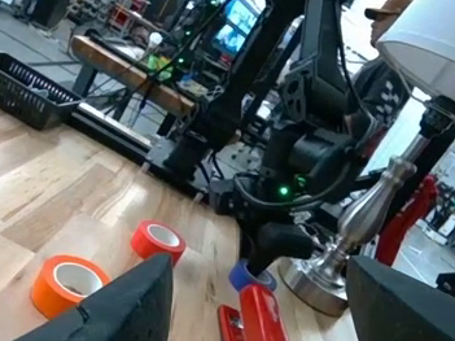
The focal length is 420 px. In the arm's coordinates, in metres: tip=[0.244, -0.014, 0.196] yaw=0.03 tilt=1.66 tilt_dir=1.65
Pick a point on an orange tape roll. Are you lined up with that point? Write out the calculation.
Orange tape roll: at (71, 276)
Going straight down, the gripper lands: below the picture
Offset right in the picture ≈ -0.069 m
Offset up in the picture ≈ 0.237 m
Picture right, in the arm's axes = (cos(yaw), sin(yaw)) = (cos(0.03), sin(0.03)) = (1.000, 0.030)
Picture up, in the arm's axes = (-sin(yaw), cos(yaw)) = (-0.030, 1.000)
Move = offset right × picture right + offset up × picture up = -0.069 × (1.000, 0.030) + 0.237 × (-0.030, 1.000) = (-0.076, 0.235) m
New position = tip + move = (0.244, -0.014) + (-0.076, 0.235) = (0.168, 0.221) m
Distance to move = √((-0.076)² + 0.235²) = 0.247 m
Lined up (within 0.02 m)? 0.247 ≥ 0.02, so no
